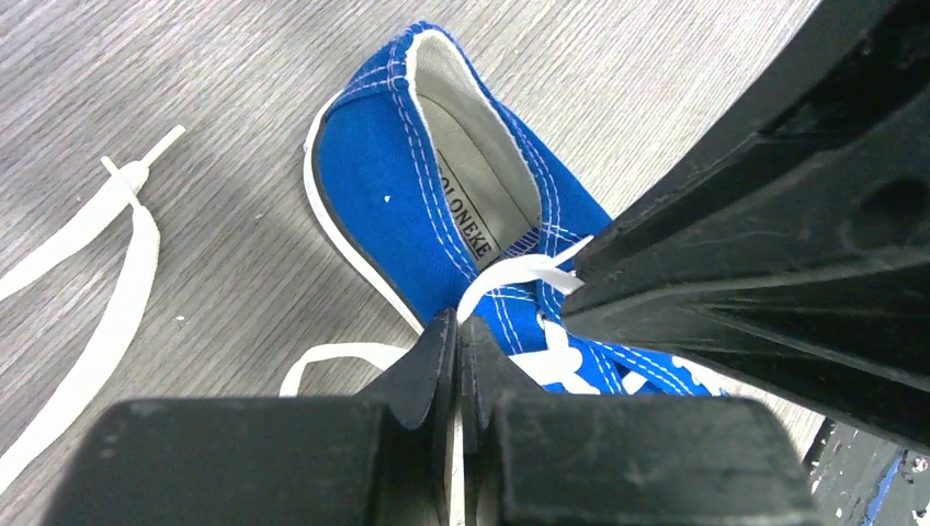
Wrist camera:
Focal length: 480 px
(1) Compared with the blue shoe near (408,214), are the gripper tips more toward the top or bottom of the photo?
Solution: bottom
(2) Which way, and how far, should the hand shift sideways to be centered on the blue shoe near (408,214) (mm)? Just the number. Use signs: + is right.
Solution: -13
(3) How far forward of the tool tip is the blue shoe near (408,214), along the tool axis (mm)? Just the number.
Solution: 18
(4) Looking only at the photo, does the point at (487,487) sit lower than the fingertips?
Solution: yes
